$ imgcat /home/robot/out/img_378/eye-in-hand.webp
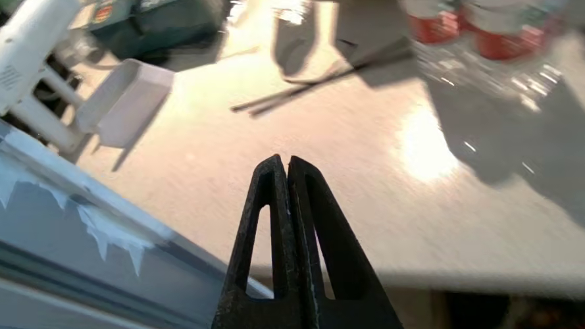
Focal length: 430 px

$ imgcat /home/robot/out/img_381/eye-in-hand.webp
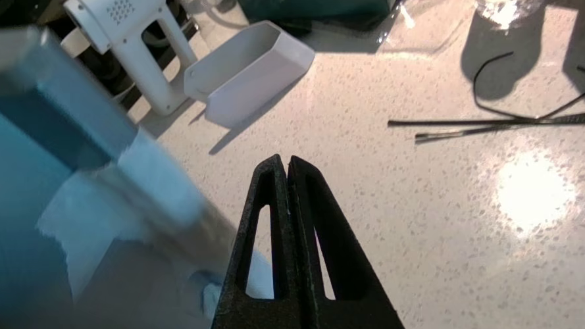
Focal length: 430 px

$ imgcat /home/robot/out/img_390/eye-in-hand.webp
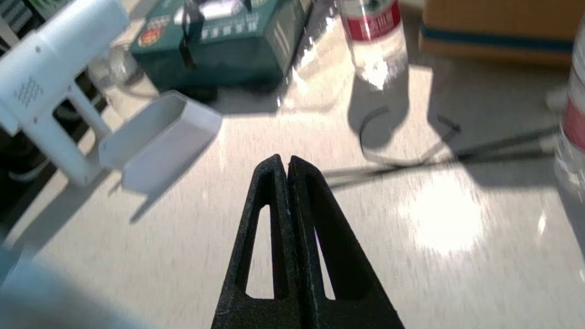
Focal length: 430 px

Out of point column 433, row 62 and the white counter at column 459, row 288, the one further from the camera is point column 433, row 62.
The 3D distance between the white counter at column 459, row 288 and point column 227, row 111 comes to 379 millimetres.
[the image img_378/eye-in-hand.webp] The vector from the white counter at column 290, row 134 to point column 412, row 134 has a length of 143 millimetres.
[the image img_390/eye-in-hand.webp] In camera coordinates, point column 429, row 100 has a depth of 495 millimetres.
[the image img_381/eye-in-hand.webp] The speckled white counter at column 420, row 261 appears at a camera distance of 347 millimetres.
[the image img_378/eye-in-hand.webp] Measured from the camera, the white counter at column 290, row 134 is 522 millimetres away.
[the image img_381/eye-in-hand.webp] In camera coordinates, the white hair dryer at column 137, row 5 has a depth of 518 millimetres.
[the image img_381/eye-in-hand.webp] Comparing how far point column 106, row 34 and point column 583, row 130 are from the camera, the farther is point column 106, row 34.
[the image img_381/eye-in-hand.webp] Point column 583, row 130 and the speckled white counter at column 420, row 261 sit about 175 millimetres from each other.
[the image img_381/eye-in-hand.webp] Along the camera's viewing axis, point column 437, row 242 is 353 millimetres out.
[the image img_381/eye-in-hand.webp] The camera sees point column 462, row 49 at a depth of 474 millimetres.
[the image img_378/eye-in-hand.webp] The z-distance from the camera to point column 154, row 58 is 741 millimetres.
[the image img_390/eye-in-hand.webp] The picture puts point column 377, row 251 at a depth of 393 millimetres.
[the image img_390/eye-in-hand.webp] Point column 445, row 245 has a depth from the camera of 379 millimetres.
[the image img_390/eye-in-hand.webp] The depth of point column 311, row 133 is 519 millimetres.
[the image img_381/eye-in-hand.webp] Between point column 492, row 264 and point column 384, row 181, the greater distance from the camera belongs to point column 384, row 181.
